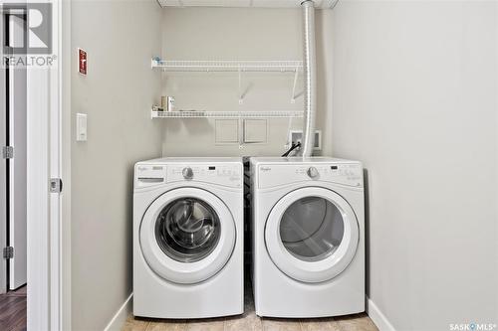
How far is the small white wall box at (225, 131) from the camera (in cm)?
269.3
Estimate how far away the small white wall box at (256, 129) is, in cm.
270.1
